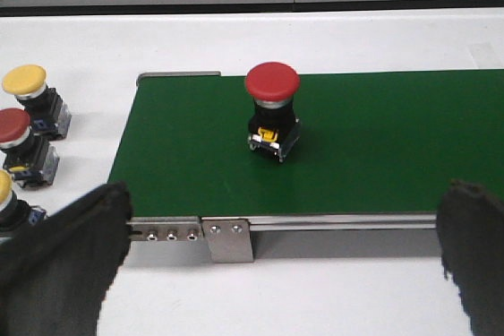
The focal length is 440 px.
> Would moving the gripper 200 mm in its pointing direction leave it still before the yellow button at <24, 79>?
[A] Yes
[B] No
A
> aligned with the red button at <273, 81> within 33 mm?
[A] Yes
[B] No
A
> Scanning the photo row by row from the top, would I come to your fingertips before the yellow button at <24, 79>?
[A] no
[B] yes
A
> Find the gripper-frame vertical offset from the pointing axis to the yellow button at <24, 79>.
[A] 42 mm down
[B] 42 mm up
A
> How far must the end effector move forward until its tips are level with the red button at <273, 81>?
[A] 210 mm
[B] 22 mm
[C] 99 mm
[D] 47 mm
A
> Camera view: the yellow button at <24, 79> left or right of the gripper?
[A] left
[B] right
A
